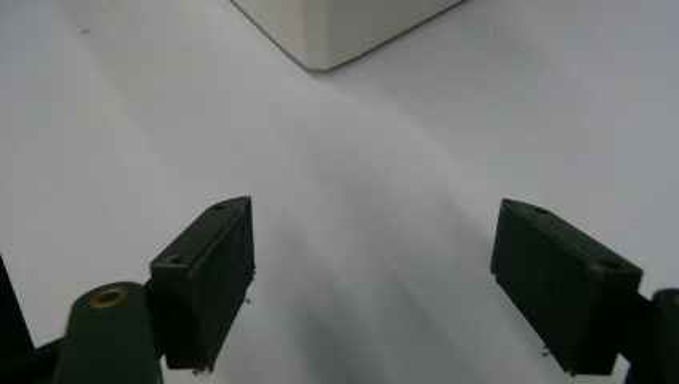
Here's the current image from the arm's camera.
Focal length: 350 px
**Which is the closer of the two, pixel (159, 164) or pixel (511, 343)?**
pixel (511, 343)

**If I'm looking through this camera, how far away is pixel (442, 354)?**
approx. 4.8in

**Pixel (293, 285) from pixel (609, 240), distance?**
approx. 5.2in

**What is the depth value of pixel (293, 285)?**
approx. 5.2in

